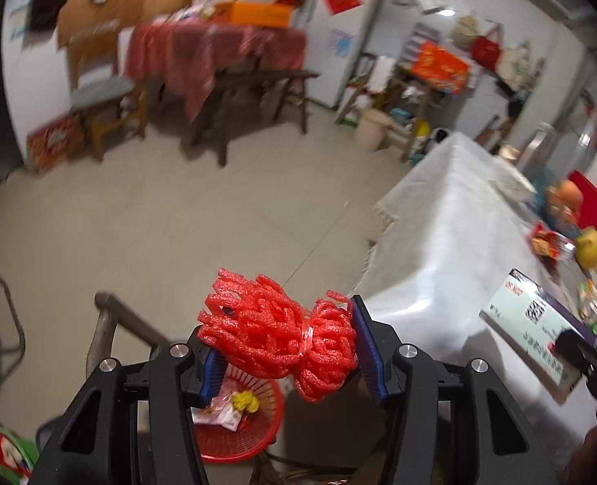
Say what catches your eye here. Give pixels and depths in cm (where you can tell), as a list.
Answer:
- bright red foam net (278, 340)
- red cloth (213, 53): 84.2 cm
- red basket (248, 438): 32.6 cm
- white cloth (438, 237): 22.9 cm
- wooden bench (261, 77): 116.0 cm

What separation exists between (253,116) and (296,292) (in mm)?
1438

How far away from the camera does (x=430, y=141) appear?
1.868 metres

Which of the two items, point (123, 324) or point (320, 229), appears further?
point (320, 229)

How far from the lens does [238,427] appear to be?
390 mm

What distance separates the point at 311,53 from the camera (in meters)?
1.881

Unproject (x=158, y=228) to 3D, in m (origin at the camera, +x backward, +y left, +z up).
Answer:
(-0.935, 0.582, 0.057)

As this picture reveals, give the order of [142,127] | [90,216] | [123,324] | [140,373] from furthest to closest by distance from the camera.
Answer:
[142,127], [90,216], [123,324], [140,373]

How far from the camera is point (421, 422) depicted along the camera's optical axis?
46mm

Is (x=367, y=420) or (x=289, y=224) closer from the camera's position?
(x=367, y=420)

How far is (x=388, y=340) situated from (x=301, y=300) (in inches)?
33.03

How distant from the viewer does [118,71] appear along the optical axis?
1.036 m

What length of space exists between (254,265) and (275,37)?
4.034 feet

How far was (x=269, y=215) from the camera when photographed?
1.132 metres

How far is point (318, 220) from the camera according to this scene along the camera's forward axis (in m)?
1.193

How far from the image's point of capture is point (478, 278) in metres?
0.208

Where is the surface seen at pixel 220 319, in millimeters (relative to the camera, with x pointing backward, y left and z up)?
(-83, 28, -27)

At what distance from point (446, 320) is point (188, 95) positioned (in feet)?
4.170
